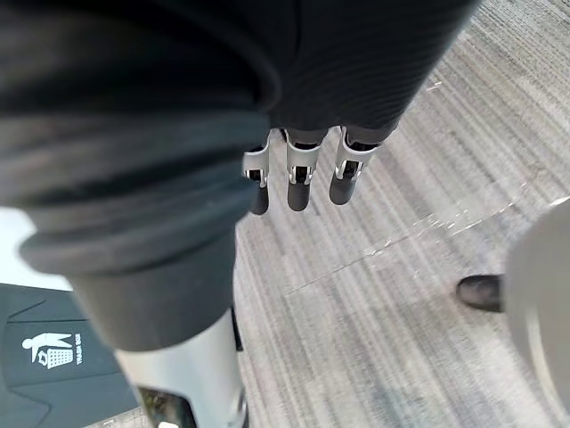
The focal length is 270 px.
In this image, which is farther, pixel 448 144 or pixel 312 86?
pixel 448 144

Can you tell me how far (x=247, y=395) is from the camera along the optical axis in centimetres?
60.8

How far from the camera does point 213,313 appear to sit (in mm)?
63

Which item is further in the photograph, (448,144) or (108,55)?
(448,144)

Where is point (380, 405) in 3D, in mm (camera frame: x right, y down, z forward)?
(190, 334, 495)

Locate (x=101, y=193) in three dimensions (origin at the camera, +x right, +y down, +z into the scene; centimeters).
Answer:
(-2.9, -0.5, 4.4)

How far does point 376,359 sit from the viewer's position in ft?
1.691

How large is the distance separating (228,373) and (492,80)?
29.26 inches

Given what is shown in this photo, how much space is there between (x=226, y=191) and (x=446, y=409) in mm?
592

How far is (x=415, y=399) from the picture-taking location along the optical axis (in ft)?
1.558

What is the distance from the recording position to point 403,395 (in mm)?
484

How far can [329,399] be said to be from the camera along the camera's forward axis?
1.750 ft

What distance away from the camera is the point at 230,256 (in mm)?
65

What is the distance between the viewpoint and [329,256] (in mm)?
602

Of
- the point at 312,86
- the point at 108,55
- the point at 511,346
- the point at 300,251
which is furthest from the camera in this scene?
the point at 300,251

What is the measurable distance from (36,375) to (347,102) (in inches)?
26.79

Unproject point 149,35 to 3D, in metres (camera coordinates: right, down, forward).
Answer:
(-0.018, -0.027, 0.038)

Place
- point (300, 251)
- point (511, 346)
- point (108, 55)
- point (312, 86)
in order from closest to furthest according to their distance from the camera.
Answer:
point (108, 55) < point (312, 86) < point (511, 346) < point (300, 251)

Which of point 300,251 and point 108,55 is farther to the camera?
point 300,251

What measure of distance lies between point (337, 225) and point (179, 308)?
578 millimetres

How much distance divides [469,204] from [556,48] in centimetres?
36.2

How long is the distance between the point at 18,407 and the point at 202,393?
606mm

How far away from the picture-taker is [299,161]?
0.144 m
